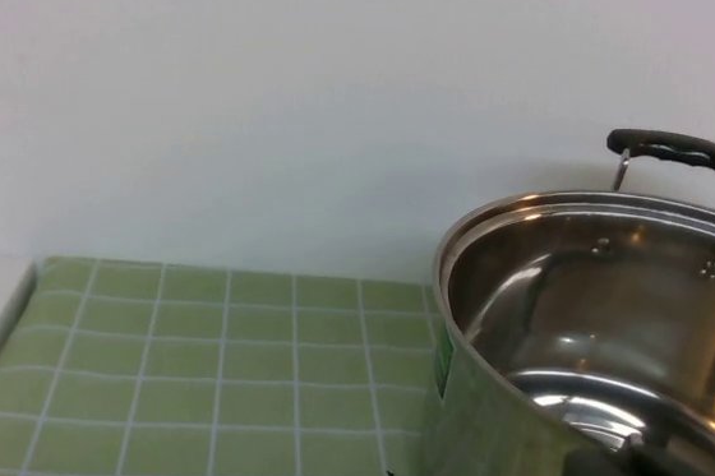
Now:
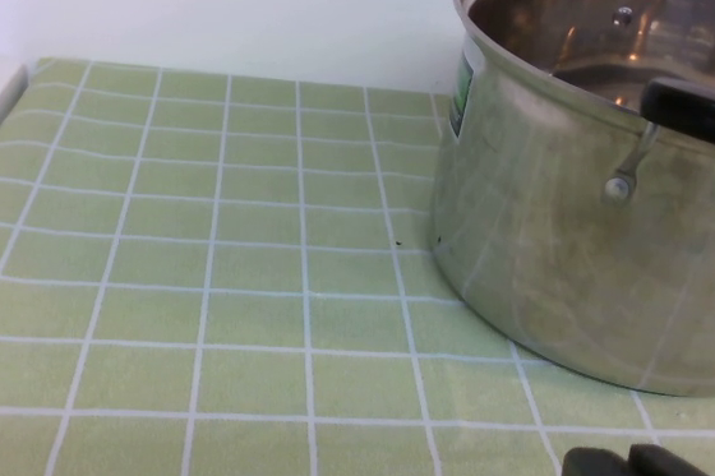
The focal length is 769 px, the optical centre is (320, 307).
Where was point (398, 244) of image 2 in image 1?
[391, 475]
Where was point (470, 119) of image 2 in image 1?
[452, 390]
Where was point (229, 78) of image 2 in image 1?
[229, 274]
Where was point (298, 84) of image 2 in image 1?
[294, 279]
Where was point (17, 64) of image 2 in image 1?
[25, 263]
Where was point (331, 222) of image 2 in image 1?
[325, 449]
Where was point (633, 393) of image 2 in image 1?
out of view
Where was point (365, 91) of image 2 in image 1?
[359, 284]
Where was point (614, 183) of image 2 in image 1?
out of view
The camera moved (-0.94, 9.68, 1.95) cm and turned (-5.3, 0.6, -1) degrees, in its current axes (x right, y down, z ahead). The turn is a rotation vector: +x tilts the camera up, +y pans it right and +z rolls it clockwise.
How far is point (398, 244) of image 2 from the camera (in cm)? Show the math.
Match in image 1: (391, 475)
Lens distortion: small
Corrected for the turn = (391, 475) rotated by (5.3, -0.6, 1) degrees = (380, 403)
Disparity in y = 403 - 244 = 159 px
Pixels from centre = 403 - 307 = 96 px
Depth = (focal length × move down - pixels from centre × move ahead) / disparity = (769 × 9.68 - 96 × 1.95) / 159 = (7443.92 - 187.2) / 159 = 7256.72 / 159 = 45.6 cm
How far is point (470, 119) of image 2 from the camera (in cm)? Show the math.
Match in image 1: (452, 390)
Lens distortion: small
Corrected for the turn = (452, 390) rotated by (5.3, -0.6, 1) degrees = (442, 321)
Disparity in y = 321 - 119 = 202 px
Pixels from centre = 321 - 307 = 14 px
Depth = (focal length × move down - pixels from centre × move ahead) / disparity = (769 × 9.68 - 14 × 1.95) / 202 = (7443.92 - 27.3) / 202 = 7416.62 / 202 = 36.7 cm
